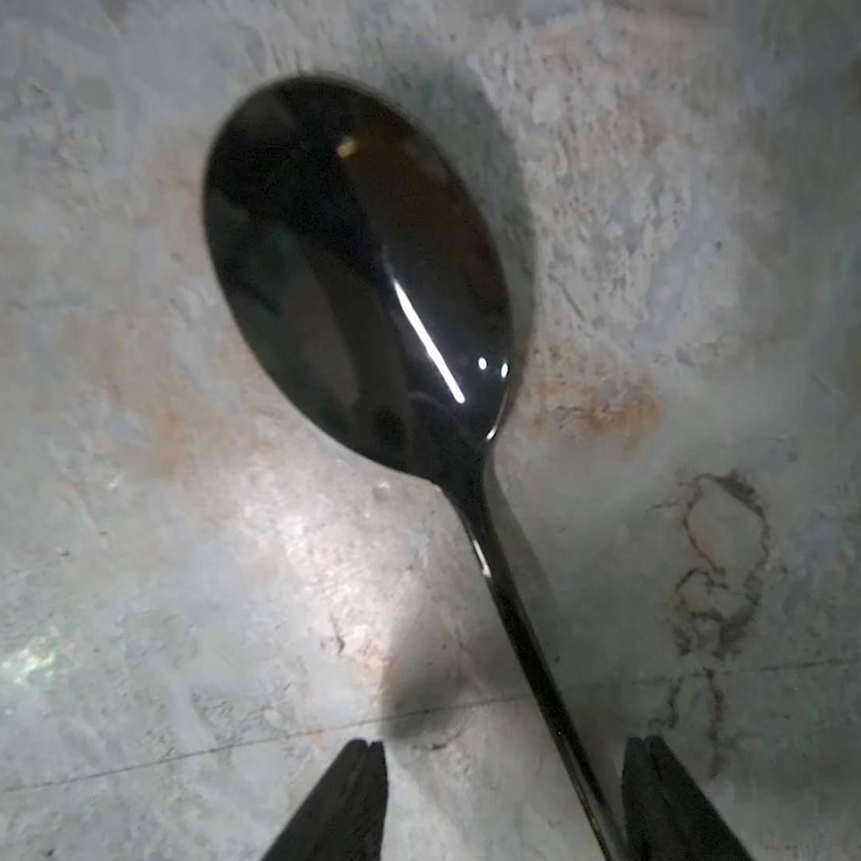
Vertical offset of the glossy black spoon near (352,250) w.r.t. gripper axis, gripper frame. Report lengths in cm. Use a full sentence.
For the arm to point straight at the glossy black spoon near (352,250), its up/down shift in the gripper's own frame is 8.0 cm up.
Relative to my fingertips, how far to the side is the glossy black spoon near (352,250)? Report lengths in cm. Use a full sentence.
I need to move sideways to line up with the glossy black spoon near (352,250), and the move is 2.1 cm left.
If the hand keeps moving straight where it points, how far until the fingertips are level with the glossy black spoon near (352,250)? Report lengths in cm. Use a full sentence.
The approach depth from the fingertips to the glossy black spoon near (352,250) is about 1.8 cm.
